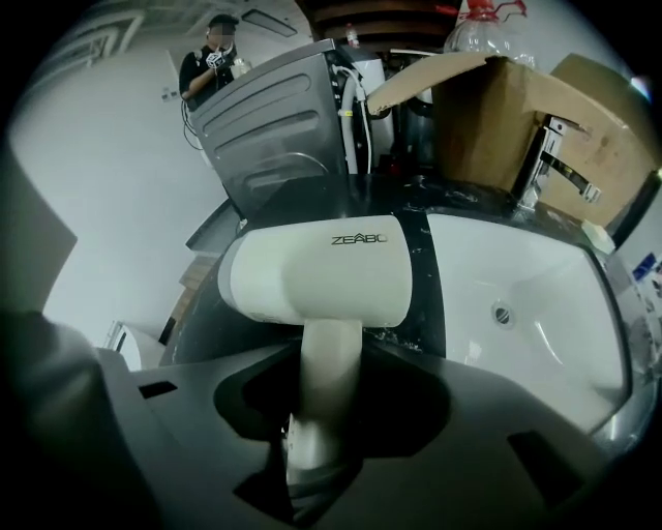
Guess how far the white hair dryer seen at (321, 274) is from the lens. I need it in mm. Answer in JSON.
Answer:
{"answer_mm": 78}
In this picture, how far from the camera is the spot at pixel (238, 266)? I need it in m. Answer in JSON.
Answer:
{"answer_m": 0.089}
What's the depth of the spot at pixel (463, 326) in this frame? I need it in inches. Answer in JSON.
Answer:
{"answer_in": 4.3}
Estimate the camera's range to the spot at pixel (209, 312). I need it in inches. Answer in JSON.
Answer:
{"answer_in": 5.9}
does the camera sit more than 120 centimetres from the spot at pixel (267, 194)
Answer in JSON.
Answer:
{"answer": false}
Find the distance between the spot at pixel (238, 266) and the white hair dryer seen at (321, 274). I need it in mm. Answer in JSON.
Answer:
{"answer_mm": 54}
